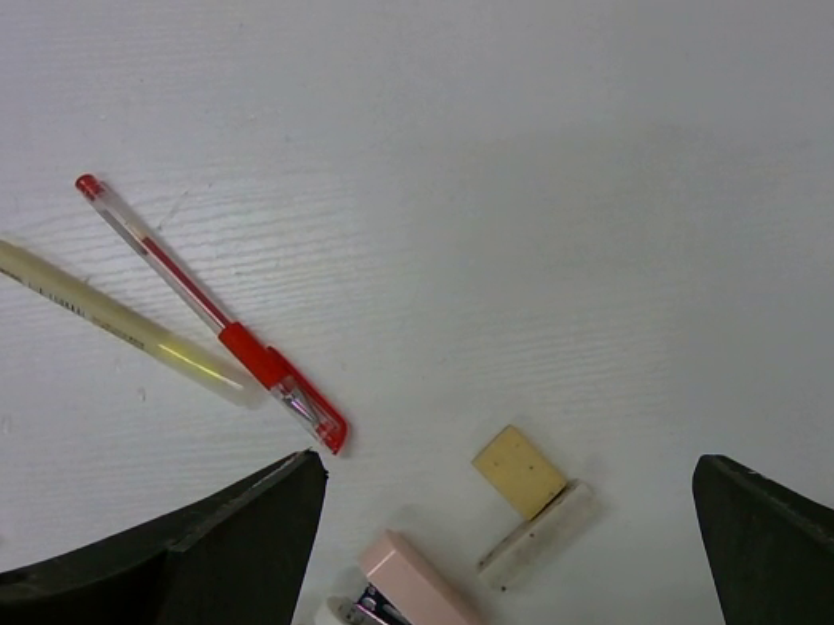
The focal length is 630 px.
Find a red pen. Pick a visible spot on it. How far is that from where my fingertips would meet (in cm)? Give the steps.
Where the fingertips would meet: pixel (505, 468), depth ≈ 14.9 cm
Red pen: pixel (267, 365), depth ≈ 24.3 cm
Forward = object depth - fingertip depth = 24.3 - 14.9 = 9.4 cm
Right of the fingertips ≈ -9.2 cm
Down from the fingertips ≈ -2.6 cm
Distance = √(forward² + right² + down²) = √(9.4² + (-9.2)² + (-2.6)²) = 13.4 cm
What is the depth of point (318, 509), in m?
0.149
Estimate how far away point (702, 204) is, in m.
0.263
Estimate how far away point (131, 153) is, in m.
0.250
